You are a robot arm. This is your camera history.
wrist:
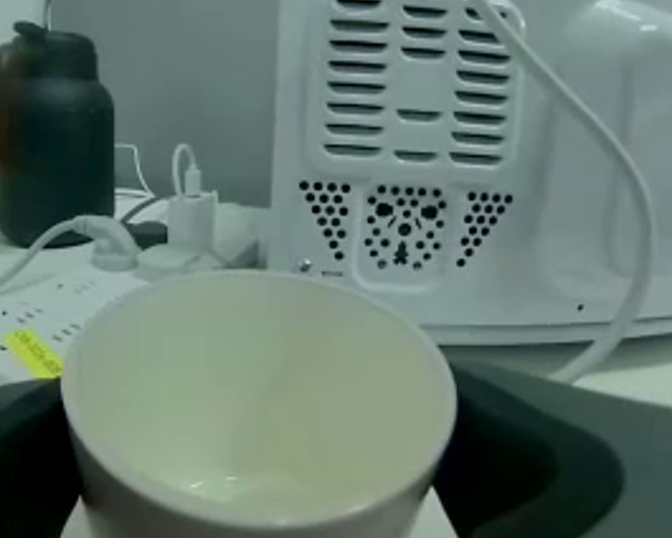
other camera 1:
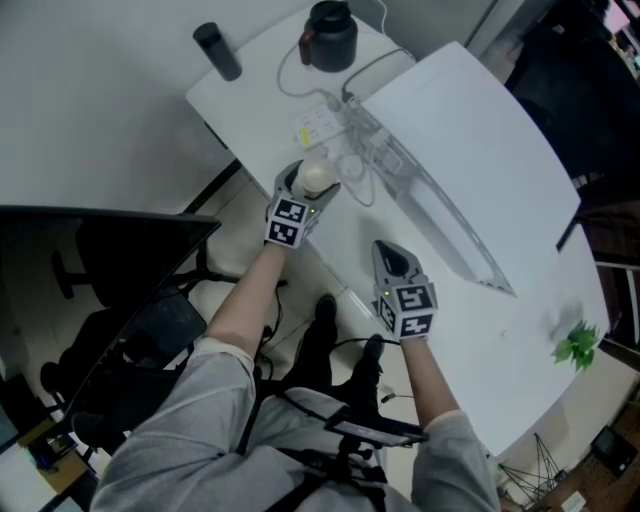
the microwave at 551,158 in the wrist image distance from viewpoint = 7.2 in
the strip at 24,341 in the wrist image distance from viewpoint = 5.9 in
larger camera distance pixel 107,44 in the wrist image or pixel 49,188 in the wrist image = Pixel 107,44 in the wrist image
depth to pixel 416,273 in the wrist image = 8.2 in
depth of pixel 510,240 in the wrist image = 7.9 in
